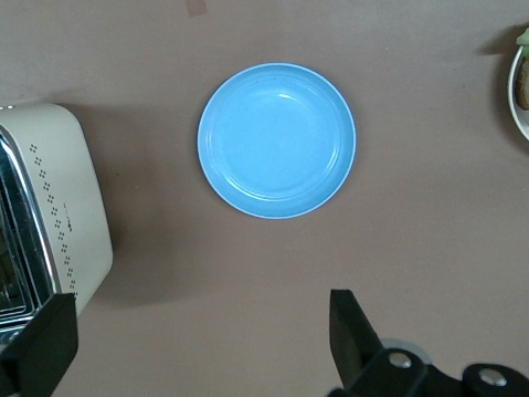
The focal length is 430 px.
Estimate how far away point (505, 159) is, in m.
0.56
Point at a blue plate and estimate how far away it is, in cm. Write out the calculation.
Location: (277, 125)
Edges: (198, 140), (355, 140)
Apparent size = 355 − 198 = 157 px
True size ≈ 19.8 cm
Distance from the camera = focal length × true size ÷ apparent size = 430 × 19.8 ÷ 157 = 54.2 cm
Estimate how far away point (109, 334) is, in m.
0.61
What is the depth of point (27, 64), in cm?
55.5
